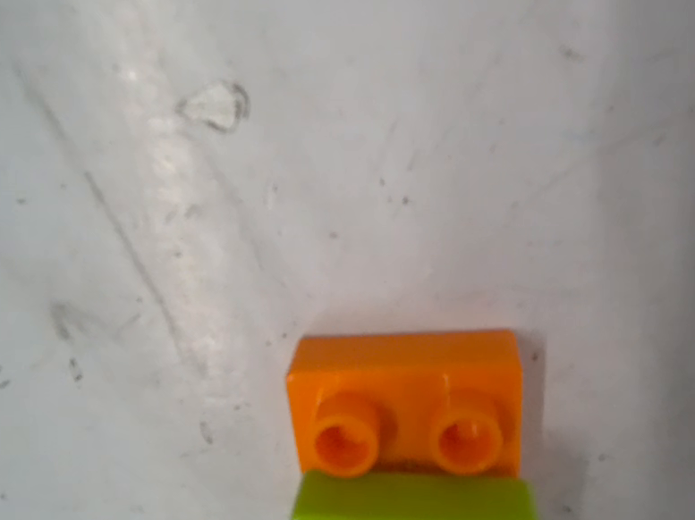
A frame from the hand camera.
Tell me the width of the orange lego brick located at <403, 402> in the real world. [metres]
0.018 metres
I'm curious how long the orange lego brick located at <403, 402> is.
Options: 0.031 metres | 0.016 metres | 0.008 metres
0.031 metres
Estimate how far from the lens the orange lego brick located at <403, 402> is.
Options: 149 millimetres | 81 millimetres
81 millimetres
